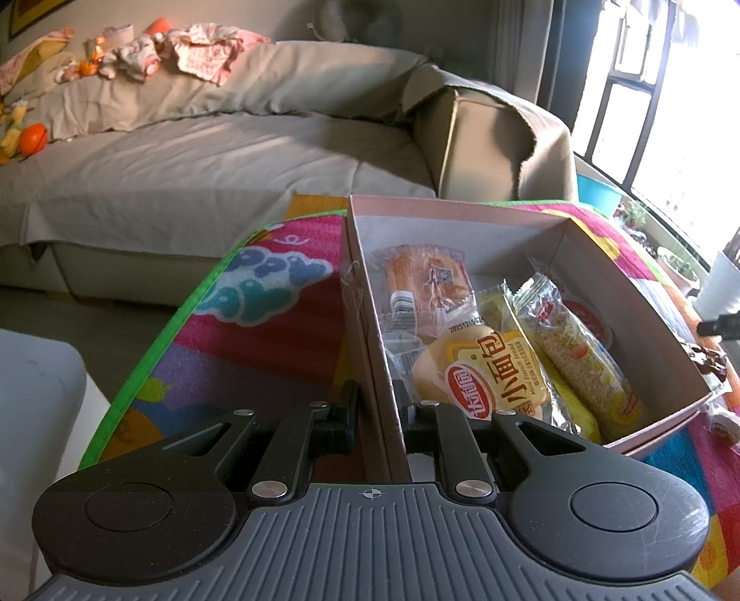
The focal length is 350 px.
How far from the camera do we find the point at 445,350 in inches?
6.53

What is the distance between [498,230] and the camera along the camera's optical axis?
0.861 feet

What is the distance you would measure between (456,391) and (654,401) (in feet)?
0.474

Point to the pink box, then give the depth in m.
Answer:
(615, 296), 0.205 m

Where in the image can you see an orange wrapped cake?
[426,282]

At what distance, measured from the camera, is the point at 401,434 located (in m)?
0.092

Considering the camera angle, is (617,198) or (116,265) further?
(617,198)

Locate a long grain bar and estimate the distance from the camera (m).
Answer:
[583, 356], 0.178 m

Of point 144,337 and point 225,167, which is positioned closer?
point 225,167

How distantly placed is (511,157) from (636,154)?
2597 millimetres

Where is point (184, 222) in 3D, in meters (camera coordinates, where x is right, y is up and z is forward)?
(-0.404, 0.178, 0.649)

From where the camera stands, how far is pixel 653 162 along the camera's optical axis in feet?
6.234

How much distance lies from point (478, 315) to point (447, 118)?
21.78 inches

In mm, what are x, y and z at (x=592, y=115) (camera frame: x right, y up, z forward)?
(2166, 1885, 2537)

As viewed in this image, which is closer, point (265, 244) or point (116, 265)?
point (265, 244)

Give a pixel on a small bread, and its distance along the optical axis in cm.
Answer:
(490, 375), 15.4 cm

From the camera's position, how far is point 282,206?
0.638 metres

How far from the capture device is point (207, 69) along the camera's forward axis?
912 mm

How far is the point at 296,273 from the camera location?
0.857 ft

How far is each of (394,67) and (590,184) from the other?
0.868m

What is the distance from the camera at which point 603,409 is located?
165 millimetres
